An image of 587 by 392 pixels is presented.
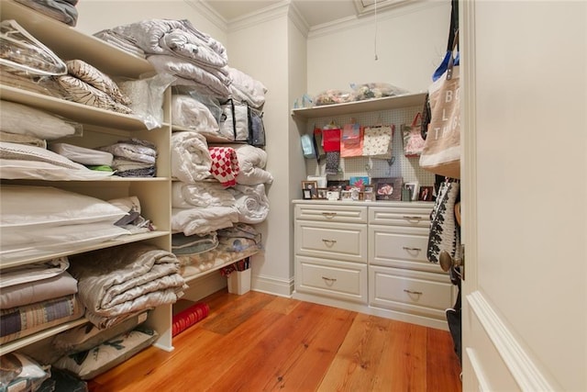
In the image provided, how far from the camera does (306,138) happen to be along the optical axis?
8.61 ft

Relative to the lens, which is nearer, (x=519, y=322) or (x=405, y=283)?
(x=519, y=322)

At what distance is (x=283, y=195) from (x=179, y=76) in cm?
124

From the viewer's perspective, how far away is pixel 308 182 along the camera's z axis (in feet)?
8.36

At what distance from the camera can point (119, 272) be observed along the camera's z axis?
1317 mm

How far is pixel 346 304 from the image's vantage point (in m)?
2.19

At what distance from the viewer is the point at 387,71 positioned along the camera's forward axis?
249 centimetres

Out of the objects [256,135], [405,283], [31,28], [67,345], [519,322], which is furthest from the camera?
[256,135]

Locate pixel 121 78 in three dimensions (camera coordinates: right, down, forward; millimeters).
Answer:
(-1048, -716, 1611)

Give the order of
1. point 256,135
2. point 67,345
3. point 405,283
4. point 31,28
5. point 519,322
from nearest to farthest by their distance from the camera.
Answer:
point 519,322
point 31,28
point 67,345
point 405,283
point 256,135

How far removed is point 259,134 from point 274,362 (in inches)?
68.0

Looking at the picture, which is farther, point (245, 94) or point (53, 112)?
point (245, 94)

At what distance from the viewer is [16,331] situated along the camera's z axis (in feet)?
3.33

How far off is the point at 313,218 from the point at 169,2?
209cm

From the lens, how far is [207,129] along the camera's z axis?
191 cm

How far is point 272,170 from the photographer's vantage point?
2469 millimetres

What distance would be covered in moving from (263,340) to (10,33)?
193cm

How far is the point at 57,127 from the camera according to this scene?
1.17 m

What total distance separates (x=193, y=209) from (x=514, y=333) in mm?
1733

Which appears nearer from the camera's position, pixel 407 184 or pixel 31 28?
pixel 31 28

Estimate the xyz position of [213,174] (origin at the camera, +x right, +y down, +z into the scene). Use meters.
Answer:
(-0.58, -0.15, 1.91)

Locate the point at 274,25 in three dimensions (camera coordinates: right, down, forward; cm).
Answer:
(-17, -156, 242)

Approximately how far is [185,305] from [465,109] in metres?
2.28
